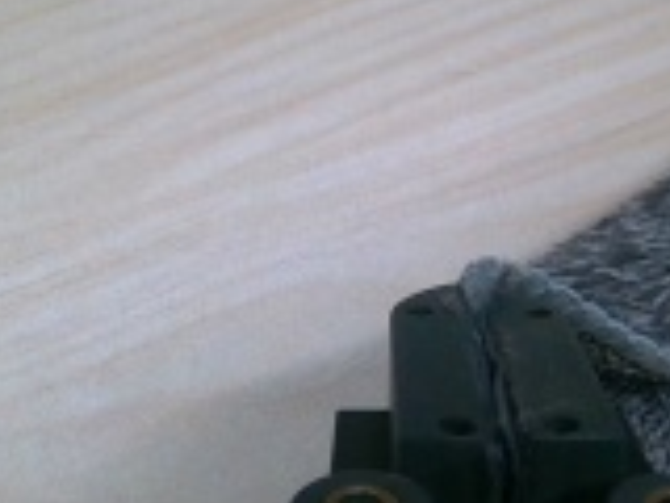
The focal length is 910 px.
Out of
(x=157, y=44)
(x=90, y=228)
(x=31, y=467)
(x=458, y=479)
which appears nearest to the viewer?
(x=458, y=479)

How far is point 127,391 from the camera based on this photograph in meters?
0.14

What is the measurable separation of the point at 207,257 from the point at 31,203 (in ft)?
0.10

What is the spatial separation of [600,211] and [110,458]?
0.10m

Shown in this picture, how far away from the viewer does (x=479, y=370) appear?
0.09 metres

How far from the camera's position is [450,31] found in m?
0.19

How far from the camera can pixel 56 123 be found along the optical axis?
0.538ft

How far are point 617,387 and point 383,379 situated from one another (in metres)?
0.04

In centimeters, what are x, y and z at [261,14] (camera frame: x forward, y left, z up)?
(18.4, 1.4, 4.6)

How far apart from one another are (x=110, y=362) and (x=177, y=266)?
0.02 meters

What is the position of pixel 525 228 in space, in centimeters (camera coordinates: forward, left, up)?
(16.6, -3.5, 0.4)

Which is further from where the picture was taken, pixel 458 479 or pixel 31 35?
pixel 31 35

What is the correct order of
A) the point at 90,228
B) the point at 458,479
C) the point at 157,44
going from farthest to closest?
the point at 157,44 > the point at 90,228 > the point at 458,479

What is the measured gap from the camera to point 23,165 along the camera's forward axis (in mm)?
159

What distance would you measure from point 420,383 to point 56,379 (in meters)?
0.07

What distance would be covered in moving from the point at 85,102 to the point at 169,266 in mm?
37

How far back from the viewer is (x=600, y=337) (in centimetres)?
13.1

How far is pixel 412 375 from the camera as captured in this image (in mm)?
91

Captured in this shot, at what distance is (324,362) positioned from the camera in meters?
0.15

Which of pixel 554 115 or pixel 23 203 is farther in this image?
pixel 554 115

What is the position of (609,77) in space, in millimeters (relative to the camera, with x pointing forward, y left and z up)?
(188, -57, 36)

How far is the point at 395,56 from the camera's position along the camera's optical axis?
0.18 meters

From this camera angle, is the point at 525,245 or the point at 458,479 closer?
the point at 458,479
